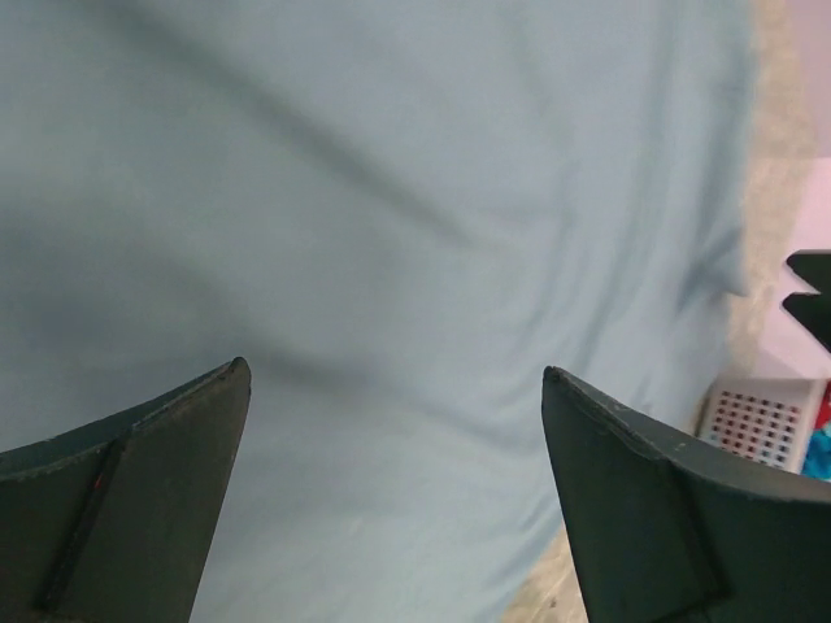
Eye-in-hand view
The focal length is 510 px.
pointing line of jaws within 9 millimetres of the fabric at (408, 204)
No.

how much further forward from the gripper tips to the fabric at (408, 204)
10.5 centimetres.

